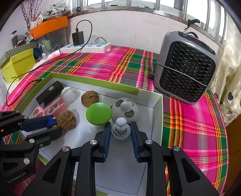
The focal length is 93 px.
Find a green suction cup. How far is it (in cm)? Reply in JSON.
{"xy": [98, 113], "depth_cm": 11.1}
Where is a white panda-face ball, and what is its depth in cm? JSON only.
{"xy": [125, 109], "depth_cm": 12.8}
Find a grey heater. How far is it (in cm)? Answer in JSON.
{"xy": [187, 67], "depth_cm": 11.8}
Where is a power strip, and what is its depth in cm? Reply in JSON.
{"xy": [86, 47], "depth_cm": 31.1}
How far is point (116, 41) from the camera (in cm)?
42.1
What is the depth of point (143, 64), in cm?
26.8
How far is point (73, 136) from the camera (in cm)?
11.9
